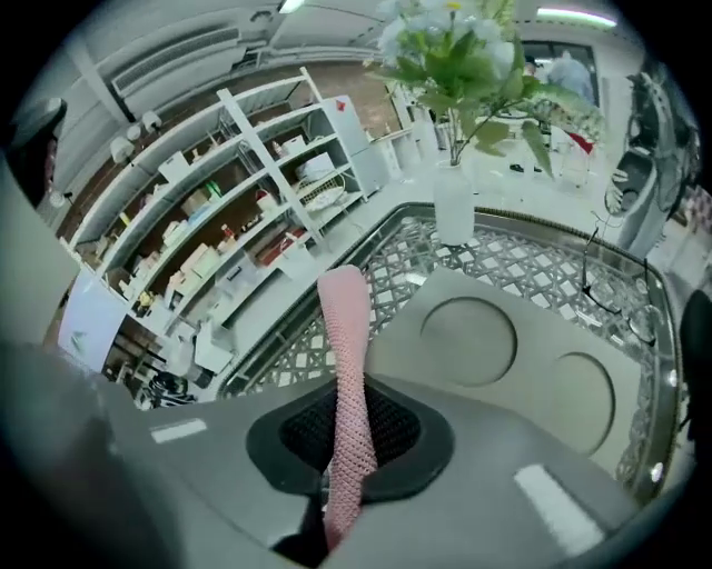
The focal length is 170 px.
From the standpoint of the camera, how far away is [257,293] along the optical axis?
1.95 meters

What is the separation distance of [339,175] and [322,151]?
0.46 metres

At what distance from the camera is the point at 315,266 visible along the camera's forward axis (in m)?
1.82

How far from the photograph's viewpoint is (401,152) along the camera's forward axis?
2838 millimetres

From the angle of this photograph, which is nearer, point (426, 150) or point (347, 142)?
point (347, 142)

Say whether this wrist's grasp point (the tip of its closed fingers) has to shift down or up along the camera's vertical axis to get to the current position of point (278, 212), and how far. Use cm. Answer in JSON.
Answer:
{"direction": "up", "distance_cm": 88.9}

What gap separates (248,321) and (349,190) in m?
2.29

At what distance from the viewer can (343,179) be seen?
222.4 centimetres

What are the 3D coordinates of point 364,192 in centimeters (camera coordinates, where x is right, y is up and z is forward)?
(13.4, 145.7, 233.8)

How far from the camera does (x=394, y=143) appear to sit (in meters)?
2.73

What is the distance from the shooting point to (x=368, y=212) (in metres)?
2.15

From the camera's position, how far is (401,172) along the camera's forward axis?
283.1 centimetres

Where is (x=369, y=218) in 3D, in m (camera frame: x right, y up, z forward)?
(0.182, 0.896, 2.028)

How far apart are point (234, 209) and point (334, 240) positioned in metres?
1.36

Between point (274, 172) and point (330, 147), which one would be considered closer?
point (274, 172)

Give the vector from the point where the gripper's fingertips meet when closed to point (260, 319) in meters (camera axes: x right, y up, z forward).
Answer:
(-0.985, -0.265, 1.517)

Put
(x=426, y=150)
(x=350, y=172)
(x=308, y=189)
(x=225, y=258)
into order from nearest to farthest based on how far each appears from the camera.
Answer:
1. (x=225, y=258)
2. (x=308, y=189)
3. (x=350, y=172)
4. (x=426, y=150)

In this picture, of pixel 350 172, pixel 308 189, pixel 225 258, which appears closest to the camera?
pixel 225 258

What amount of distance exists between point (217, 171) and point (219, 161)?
0.24 metres

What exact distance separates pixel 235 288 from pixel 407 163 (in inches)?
149.73

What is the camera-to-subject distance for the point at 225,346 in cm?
138.7

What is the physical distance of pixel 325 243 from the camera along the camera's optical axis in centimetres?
204.1

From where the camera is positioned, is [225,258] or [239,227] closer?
[225,258]

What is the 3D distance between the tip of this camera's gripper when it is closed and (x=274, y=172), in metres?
2.03

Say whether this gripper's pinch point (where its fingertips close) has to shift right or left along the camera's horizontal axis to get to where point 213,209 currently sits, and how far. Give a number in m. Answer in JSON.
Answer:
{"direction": "left", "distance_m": 1.349}

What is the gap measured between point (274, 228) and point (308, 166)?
100.9 centimetres

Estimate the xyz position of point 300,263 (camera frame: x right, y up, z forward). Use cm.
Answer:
(-61.7, 28.7, 184.8)
